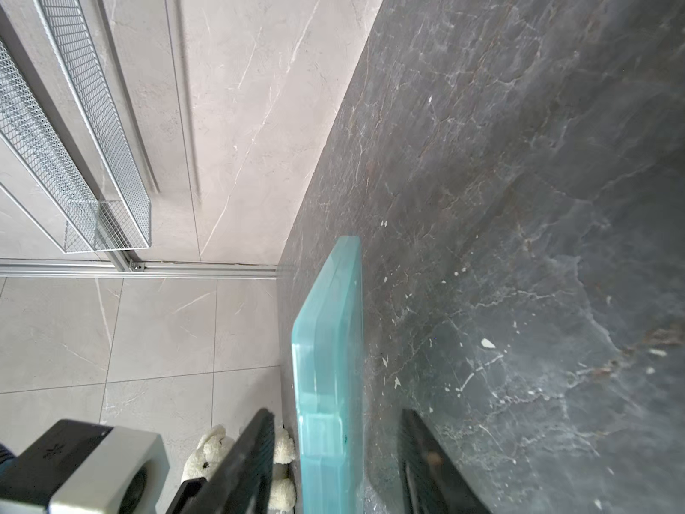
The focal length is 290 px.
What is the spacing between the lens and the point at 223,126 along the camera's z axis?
465 mm

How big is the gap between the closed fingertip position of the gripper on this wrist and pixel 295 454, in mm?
622

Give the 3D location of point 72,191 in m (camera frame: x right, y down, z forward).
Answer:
(-0.424, -0.096, 0.444)

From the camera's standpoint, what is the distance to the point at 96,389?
2.288ft

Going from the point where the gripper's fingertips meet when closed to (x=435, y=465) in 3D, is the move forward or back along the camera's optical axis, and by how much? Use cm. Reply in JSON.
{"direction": "back", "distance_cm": 2.7}

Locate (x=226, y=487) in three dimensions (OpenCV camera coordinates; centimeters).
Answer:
(-2.6, 4.7, 6.3)

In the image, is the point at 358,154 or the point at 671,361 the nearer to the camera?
the point at 671,361

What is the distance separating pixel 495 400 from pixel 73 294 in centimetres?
99.4

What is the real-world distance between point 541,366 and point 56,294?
1036 millimetres

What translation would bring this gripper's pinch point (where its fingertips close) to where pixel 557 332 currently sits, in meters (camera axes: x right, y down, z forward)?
(0.106, -0.016, 0.047)

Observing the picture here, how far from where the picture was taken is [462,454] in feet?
0.64

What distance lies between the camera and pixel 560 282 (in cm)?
14.2

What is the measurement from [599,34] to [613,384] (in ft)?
0.47

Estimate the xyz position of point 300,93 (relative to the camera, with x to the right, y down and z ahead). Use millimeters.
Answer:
(-64, -226, 427)

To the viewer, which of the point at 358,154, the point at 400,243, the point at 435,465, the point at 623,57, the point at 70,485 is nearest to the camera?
the point at 435,465

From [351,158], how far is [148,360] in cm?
75.0

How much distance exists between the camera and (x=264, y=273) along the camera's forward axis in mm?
928

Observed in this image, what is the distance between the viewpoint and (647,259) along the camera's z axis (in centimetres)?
11.4

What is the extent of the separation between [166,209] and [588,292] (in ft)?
2.36

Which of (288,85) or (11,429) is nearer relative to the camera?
(288,85)

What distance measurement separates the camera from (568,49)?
0.465ft

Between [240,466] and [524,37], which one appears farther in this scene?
[524,37]

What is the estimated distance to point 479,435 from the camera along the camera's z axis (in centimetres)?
18.2

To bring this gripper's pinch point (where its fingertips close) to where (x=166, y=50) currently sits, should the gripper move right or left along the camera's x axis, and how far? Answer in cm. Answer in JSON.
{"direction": "left", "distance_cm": 22.2}

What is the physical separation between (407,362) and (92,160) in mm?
598

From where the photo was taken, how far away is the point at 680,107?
0.11 m

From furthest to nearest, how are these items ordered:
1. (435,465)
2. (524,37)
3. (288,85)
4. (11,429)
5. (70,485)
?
1. (11,429)
2. (288,85)
3. (524,37)
4. (70,485)
5. (435,465)
